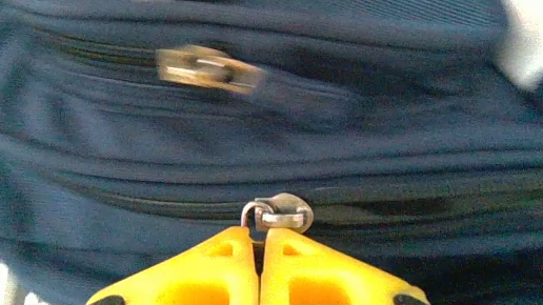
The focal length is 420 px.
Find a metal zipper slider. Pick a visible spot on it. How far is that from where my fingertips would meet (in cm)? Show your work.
Where the fingertips would meet: pixel (255, 252), depth ≈ 9.3 cm
Metal zipper slider: pixel (281, 211), depth ≈ 9.8 cm
Ahead = object depth - fingertip depth = 9.8 - 9.3 = 0.5 cm
Right of the fingertips ≈ 0.6 cm
Down from the fingertips ≈ -0.8 cm
Straight-line distance = sqrt(ahead^2 + right^2 + down^2) = sqrt(0.5^2 + 0.6^2 + (-0.8)^2) = 1.1 cm
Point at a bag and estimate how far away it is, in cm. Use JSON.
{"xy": [326, 39], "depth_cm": 10.4}
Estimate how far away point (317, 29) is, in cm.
10.2
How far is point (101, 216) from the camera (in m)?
0.111
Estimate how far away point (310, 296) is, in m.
0.072
